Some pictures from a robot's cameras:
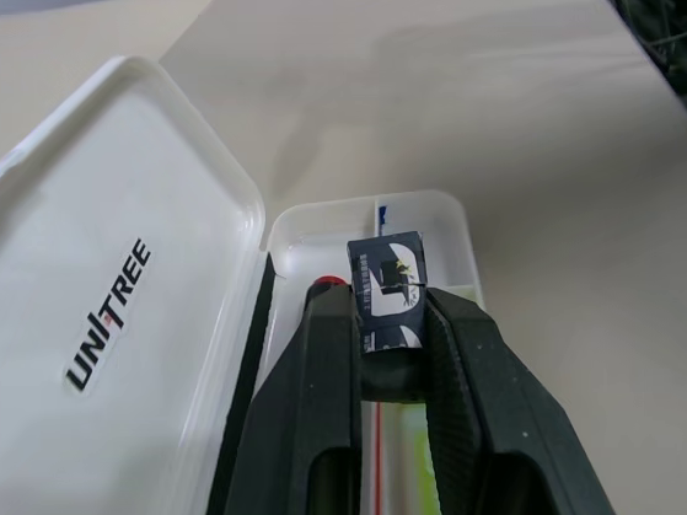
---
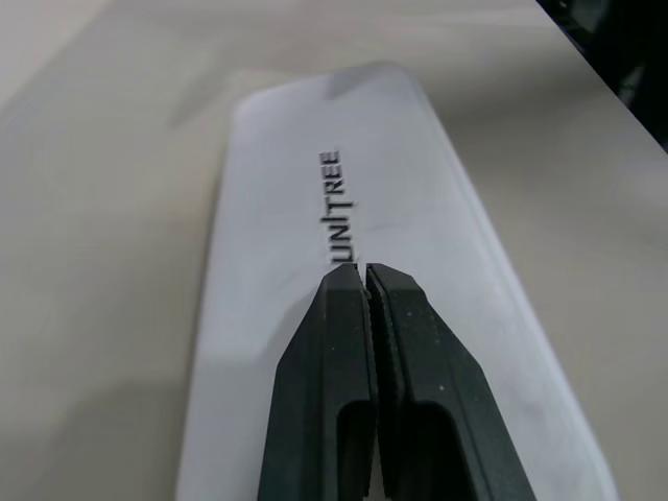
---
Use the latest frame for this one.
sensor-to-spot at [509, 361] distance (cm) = 8.8
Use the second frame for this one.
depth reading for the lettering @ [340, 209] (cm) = 12.2
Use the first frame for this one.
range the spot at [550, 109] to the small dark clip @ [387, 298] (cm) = 24.9
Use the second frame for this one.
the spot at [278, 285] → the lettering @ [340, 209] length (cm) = 3.0
